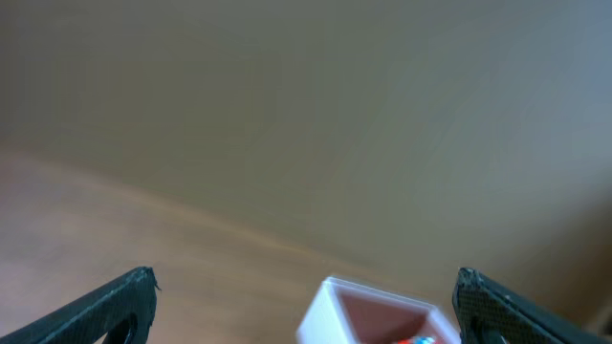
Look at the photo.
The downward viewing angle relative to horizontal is 12°.
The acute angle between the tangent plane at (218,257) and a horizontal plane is 0°.
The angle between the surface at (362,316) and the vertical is 2°.
